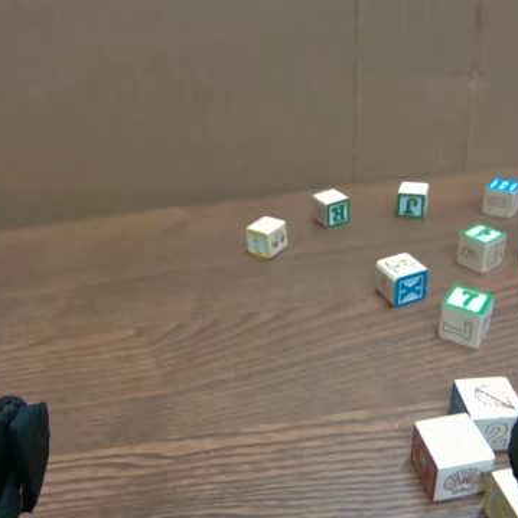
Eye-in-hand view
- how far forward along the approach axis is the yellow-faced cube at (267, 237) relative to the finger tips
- The approach-axis offset between the TCP and the yellow-faced cube at (267, 237) is 0.355 metres.
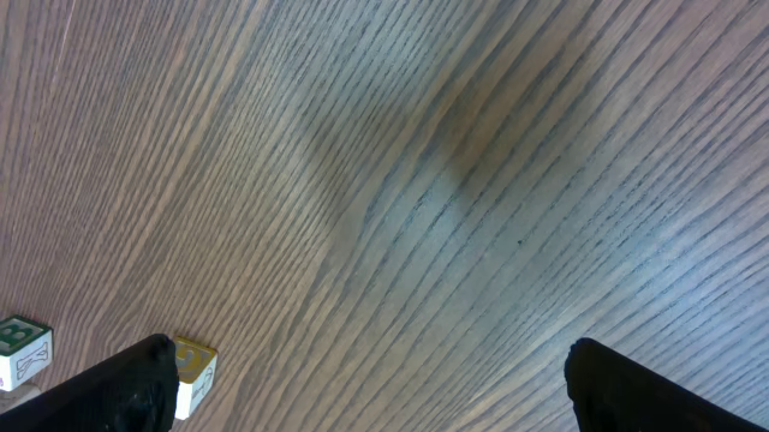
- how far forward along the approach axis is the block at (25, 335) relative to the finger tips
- The approach-axis offset between the TCP and the block at (25, 335) is 0.127 metres.
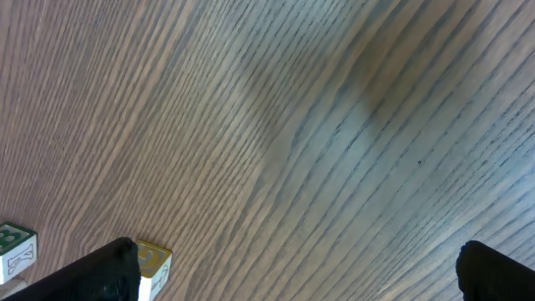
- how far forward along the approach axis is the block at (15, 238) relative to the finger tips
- The approach-axis offset between the TCP and the block at (15, 238) is 0.127 metres.
